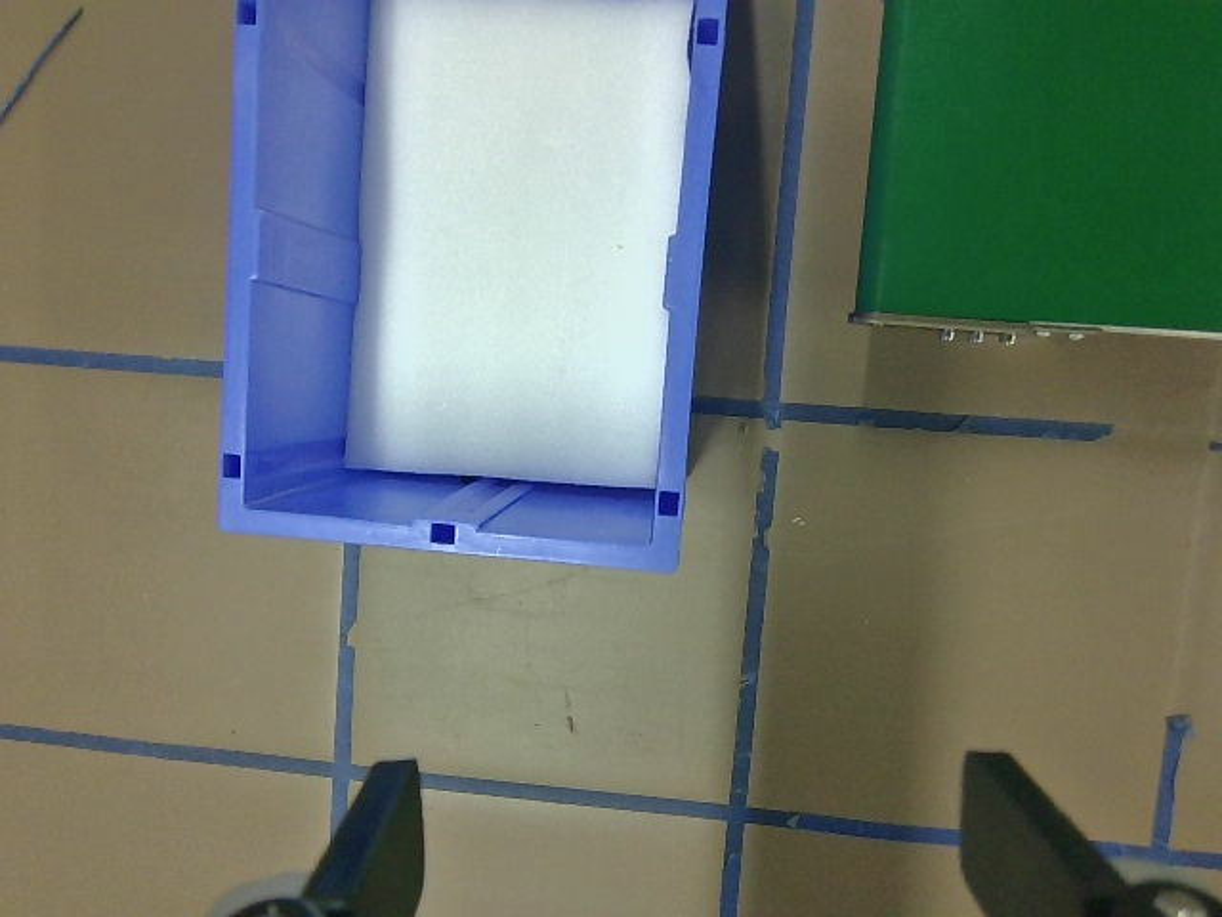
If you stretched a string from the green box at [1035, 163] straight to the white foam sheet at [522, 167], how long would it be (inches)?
9.9 inches
